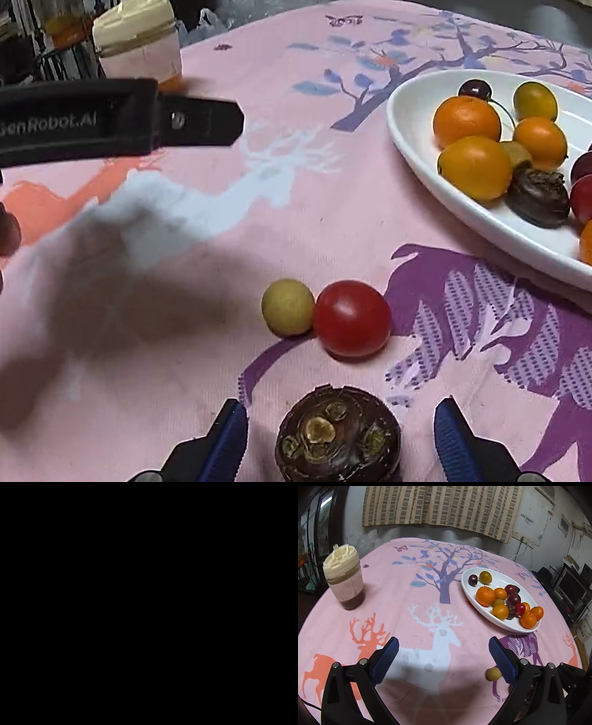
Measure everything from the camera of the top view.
If you stretched a string from the red tomato seen at (x=351, y=318) straight to the white oval plate seen at (x=409, y=97), how long would it be?
(A) 68.8 cm (B) 18.8 cm (C) 9.9 cm (D) 36.0 cm
(B) 18.8 cm
Estimate depth: the cream lid seen at (x=135, y=17).
(A) 234.6 cm (B) 57.6 cm (C) 116.3 cm (D) 28.6 cm
(D) 28.6 cm
The red tomato seen at (x=351, y=318) is how far from the camera?
(A) 14.0 cm (B) 9.9 cm (C) 20.0 cm (D) 28.4 cm
(A) 14.0 cm
From where this photo was taken, how far away is the white oval plate seen at (x=409, y=97)?
(A) 25.9 cm (B) 17.6 cm
(A) 25.9 cm
distance from camera to the small yellow fruit seen at (x=286, y=307)?
(A) 23.7 cm (B) 15.3 cm
(B) 15.3 cm
Along the viewing direction, how far away is the spot at pixel (x=406, y=371)?
(A) 5.7 cm (B) 14.2 cm (C) 9.0 cm (D) 22.3 cm
(B) 14.2 cm
What is the depth value of the spot at pixel (x=505, y=13)?
(A) 81.6 cm (B) 117.8 cm
(A) 81.6 cm
What's the depth to the spot at pixel (x=168, y=387)?
(A) 14.8 cm (B) 28.2 cm
(A) 14.8 cm
